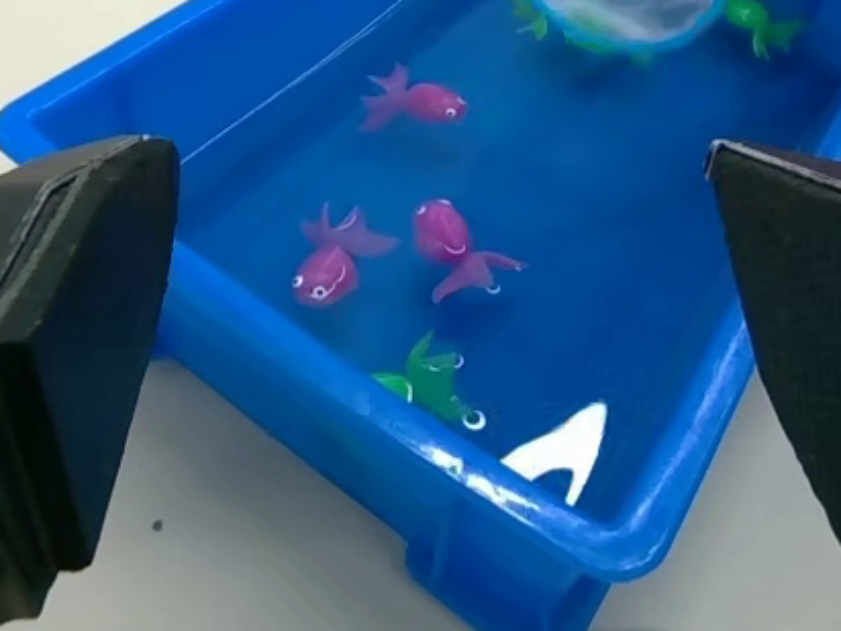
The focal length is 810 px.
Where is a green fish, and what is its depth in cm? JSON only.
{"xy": [427, 384], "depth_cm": 22.4}
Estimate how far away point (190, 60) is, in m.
0.251
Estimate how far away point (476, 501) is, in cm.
15.1
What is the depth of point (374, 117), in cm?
29.7
